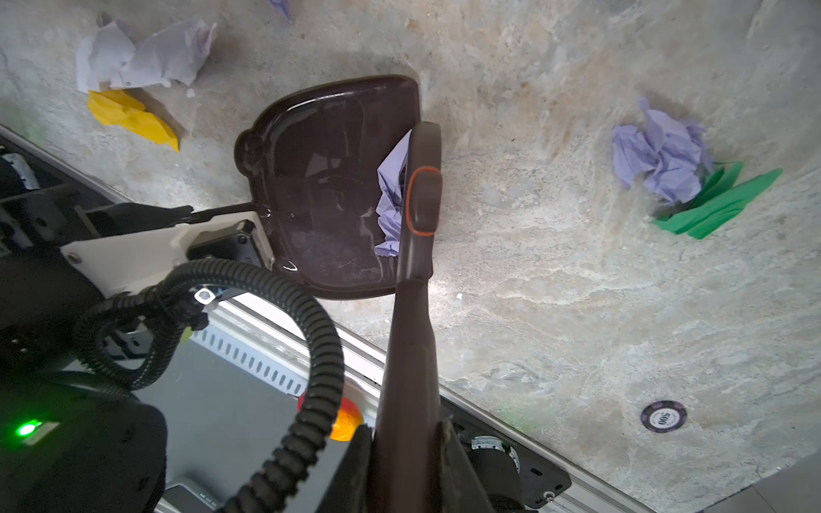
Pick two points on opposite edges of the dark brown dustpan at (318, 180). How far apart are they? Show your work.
Actual span ≈ 11.0 cm
Endpoints: (237, 168), (379, 189)
Span in pixels = sqrt((379 - 237)^2 + (189 - 168)^2) = 144 px
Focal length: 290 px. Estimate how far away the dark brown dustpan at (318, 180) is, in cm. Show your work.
Depth = focal length * actual span / span in pixels = 290 * 11.0 / 144 = 22.2 cm
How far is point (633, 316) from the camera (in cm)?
26.9
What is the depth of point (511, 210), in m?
0.252
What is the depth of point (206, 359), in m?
0.378
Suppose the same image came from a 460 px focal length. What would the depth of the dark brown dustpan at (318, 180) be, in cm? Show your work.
Depth = focal length * actual span / span in pixels = 460 * 11.0 / 144 = 35.1 cm
